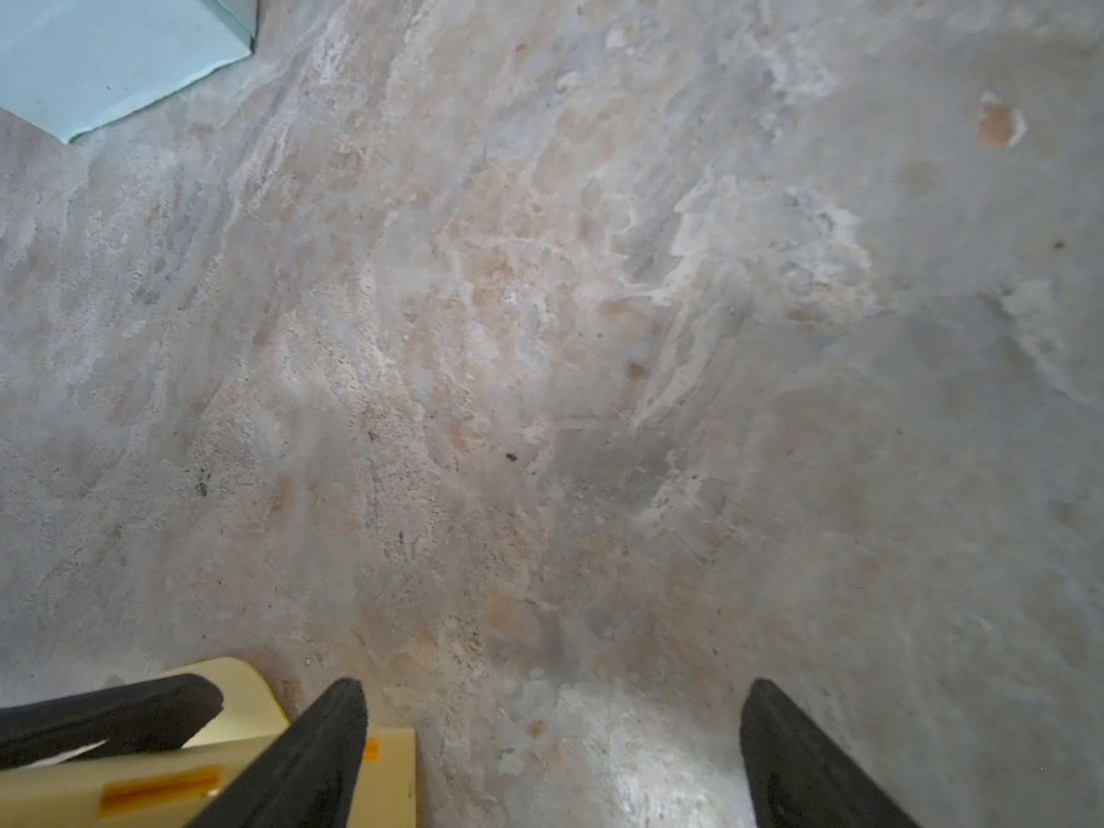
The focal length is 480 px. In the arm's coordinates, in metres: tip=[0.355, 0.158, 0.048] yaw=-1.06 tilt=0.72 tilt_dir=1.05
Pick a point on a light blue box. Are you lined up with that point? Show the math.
Light blue box: at (72, 50)
Going straight down, the gripper lands at: (592, 657)
Gap right in the image: about -0.212 m
Gap up in the image: about 0.216 m
Image right, in the arm's axes = (cos(yaw), sin(yaw)) = (cos(-1.06), sin(-1.06)) = (0.489, -0.872)
Image up, in the arm's axes = (-sin(yaw), cos(yaw)) = (0.872, 0.489)
Move = gap right * image right + gap up * image up = -0.212 * (0.489, -0.872) + 0.216 * (0.872, 0.489) = (0.085, 0.290) m
Target = tip + move = (0.355, 0.158) + (0.085, 0.290) = (0.440, 0.448) m
Distance to move = sqrt(0.085^2 + 0.290^2) = 0.302 m
Lined up (within 0.02 m)? 0.302 >= 0.02, so no
